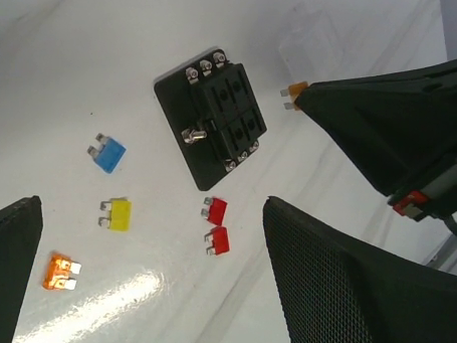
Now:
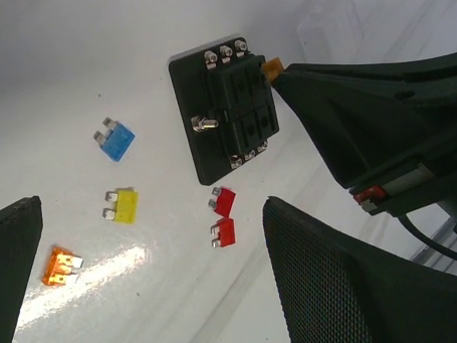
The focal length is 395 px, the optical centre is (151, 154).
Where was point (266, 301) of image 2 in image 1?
[266, 309]
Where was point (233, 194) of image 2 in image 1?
[225, 203]
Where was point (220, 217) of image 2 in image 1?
[213, 226]
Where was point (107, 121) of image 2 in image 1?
[100, 136]
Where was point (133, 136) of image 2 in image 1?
[124, 149]
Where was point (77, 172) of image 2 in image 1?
[73, 183]
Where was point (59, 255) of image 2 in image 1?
[58, 261]
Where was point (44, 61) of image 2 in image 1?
[40, 84]
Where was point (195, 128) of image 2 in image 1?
[186, 140]
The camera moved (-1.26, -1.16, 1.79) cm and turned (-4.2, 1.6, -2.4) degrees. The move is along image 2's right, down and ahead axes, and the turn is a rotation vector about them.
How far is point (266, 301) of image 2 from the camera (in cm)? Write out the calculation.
In image 1: (266, 309)
Lens distortion: small
Without the rotation = (266, 309) rotated by (4.2, -1.6, 2.4) degrees = (246, 280)
Parallax in y = 280 - 301 = -21 px
Pixels from centre = 280 - 154 = 126 px
Depth = (focal length × move down - pixels from centre × move ahead) / parallax = (395 × (-1.16) - 126 × 1.79) / (-21) = (-458.2 - 225.54) / (-21) = -683.74 / (-21) = 32.6 cm
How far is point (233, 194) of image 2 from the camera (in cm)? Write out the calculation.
In image 1: (225, 203)
Lens distortion: small
Without the rotation = (225, 203) rotated by (4.2, -1.6, 2.4) degrees = (212, 176)
Parallax in x = 212 - 233 = -21 px
Pixels from centre = 212 - 151 = 61 px
Depth = (focal length × move right - pixels from centre × move ahead) / parallax = (395 × (-1.26) - 61 × 1.79) / (-21) = (-497.7 - 109.19) / (-21) = -606.89 / (-21) = 28.9 cm
